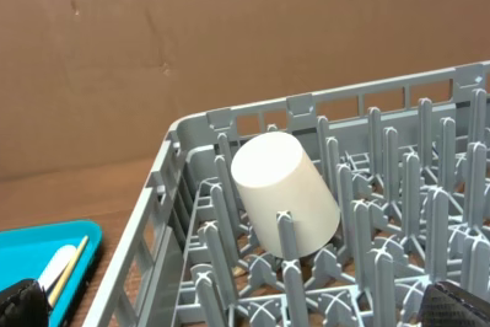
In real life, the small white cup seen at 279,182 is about 4 in long.
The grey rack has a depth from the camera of 13 in.
